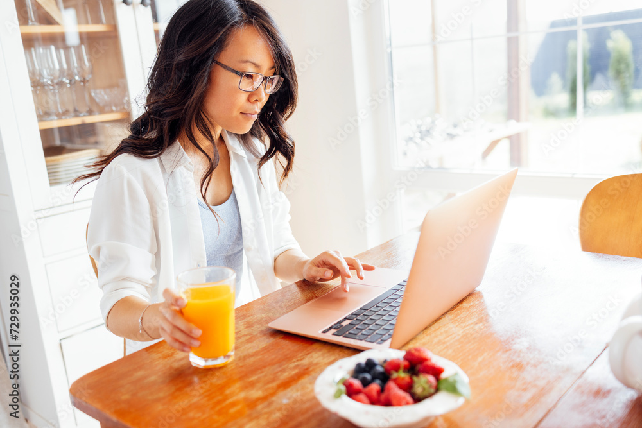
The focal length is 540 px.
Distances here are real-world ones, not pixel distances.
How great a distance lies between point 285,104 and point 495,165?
1.02 m

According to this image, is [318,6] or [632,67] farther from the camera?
[318,6]

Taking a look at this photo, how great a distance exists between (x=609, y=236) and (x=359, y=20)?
55.0 inches

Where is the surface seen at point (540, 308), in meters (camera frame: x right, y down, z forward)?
(0.39, 0.17, 0.95)

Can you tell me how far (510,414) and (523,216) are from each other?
1.59 m

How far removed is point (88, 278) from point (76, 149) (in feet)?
1.67

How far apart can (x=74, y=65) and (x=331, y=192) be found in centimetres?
121

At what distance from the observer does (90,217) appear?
118 centimetres

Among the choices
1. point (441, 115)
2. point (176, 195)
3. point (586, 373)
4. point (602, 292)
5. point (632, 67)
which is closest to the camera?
point (586, 373)

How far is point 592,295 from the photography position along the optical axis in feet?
3.22

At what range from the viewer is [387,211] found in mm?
2496

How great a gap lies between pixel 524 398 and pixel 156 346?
58 cm

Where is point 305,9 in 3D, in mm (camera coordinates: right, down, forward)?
(-67, -910, 2387)

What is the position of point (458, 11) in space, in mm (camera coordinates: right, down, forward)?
(532, -788, 2080)

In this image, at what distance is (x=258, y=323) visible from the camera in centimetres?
97

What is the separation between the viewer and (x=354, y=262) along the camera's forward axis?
1.14 meters

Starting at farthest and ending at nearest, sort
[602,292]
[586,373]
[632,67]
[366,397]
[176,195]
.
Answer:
[632,67]
[176,195]
[602,292]
[586,373]
[366,397]

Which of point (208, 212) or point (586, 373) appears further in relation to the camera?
point (208, 212)

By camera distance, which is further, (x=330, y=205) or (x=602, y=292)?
(x=330, y=205)

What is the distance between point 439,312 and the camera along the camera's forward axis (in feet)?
3.02

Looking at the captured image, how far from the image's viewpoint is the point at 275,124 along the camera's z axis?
1.57 meters

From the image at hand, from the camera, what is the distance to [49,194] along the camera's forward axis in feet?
6.30

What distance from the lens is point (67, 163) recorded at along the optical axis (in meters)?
2.04
